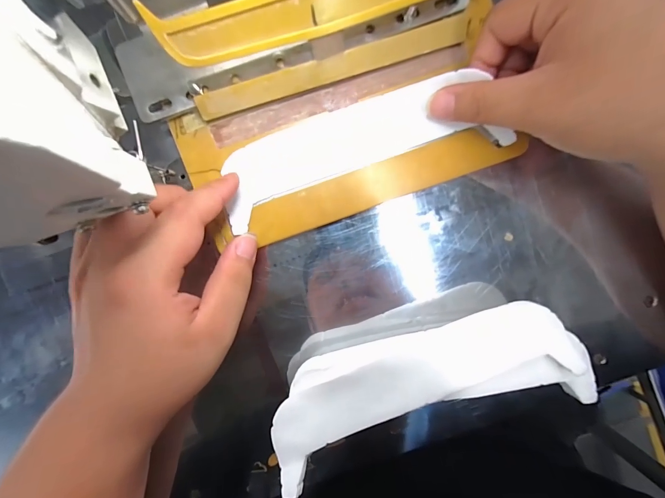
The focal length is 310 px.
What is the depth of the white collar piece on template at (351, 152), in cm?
20.8
